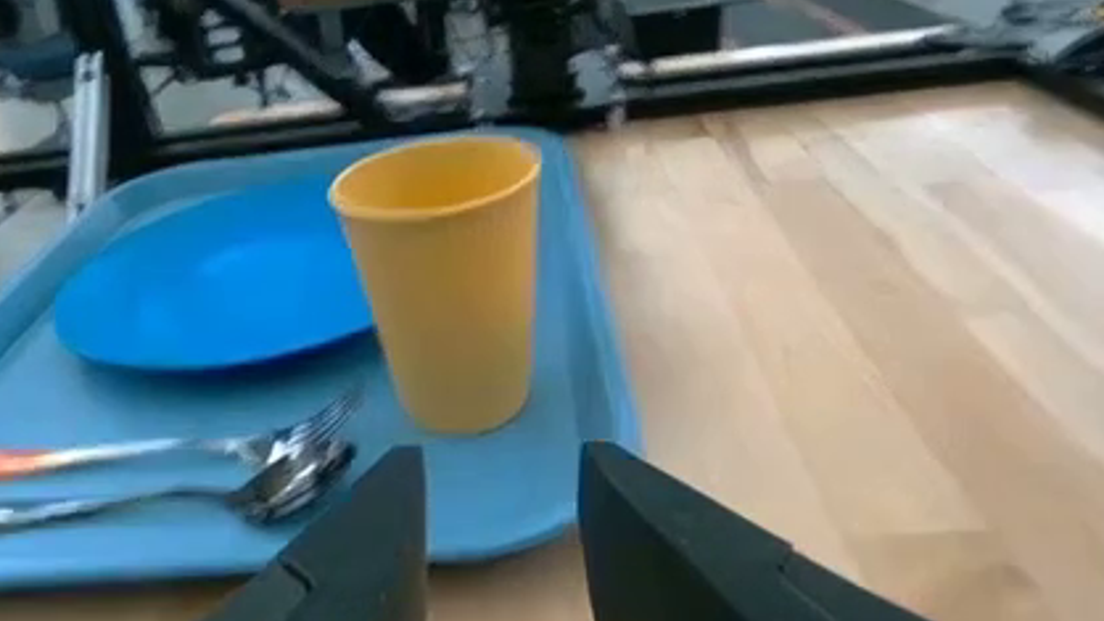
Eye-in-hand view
Measure the width of the orange-yellow cup at 426,278 from the image. Tell me briefly.
=> Close to 0.067 metres.
How long is the orange-yellow cup at 426,278 please? Tell me briefly.
=> It comes to about 0.122 metres.
Estimate the distance from the camera to the spoon at 286,487. Tell me briefly.
=> 0.324 metres or so.
